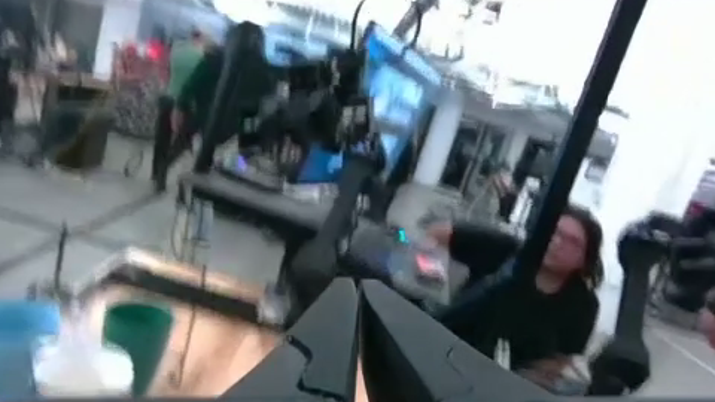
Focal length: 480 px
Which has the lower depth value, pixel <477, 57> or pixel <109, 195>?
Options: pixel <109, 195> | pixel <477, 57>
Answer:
pixel <109, 195>
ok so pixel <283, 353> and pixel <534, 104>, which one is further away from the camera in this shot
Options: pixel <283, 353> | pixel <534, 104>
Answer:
pixel <534, 104>
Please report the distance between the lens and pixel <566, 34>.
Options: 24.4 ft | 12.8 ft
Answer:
12.8 ft
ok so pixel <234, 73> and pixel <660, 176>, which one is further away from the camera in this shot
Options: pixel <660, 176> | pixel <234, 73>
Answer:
pixel <660, 176>
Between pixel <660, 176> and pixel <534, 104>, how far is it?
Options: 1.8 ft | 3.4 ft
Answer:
3.4 ft
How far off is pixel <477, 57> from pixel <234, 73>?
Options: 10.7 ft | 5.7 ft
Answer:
10.7 ft
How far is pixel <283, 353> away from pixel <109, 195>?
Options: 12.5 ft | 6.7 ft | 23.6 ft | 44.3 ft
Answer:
12.5 ft
